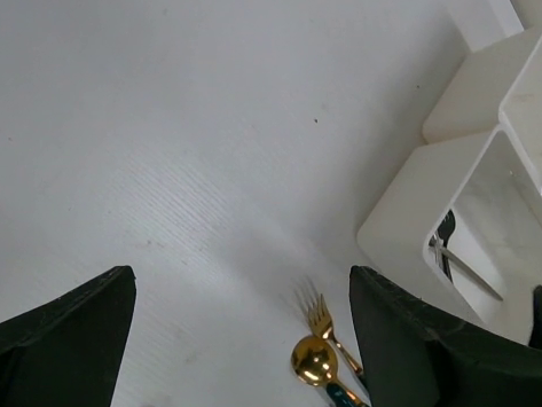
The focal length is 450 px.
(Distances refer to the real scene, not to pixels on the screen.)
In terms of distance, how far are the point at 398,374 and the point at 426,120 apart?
41.1 centimetres

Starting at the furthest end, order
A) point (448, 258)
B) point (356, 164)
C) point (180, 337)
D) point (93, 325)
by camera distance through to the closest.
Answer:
point (448, 258) > point (356, 164) > point (180, 337) > point (93, 325)

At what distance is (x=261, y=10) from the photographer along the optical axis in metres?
0.368

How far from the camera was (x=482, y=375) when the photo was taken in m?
0.061

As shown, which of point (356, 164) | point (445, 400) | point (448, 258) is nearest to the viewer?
point (445, 400)

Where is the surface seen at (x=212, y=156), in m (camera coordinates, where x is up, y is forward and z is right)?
(0.036, 0.346, -0.045)

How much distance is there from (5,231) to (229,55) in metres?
0.204

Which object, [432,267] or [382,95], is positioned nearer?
[432,267]

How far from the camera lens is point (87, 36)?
11.68 inches

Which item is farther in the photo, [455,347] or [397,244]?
[397,244]

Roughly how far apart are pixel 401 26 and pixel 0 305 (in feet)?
1.384

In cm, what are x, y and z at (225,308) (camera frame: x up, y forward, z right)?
(-8.4, 35.3, -3.7)

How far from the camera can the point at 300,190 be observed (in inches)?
15.38

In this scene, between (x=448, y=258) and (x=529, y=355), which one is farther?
(x=448, y=258)

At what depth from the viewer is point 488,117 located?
1.277 feet

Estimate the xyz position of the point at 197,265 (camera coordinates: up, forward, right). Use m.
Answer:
(-0.047, 0.340, -0.056)

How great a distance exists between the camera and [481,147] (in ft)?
1.206

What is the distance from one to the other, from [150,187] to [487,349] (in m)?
0.275

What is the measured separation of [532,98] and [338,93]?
24.7cm

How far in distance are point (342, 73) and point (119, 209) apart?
0.763 feet

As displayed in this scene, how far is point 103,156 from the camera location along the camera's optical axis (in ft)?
0.992

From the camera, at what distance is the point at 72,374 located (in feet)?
0.315

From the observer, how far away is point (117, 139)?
30.7 centimetres
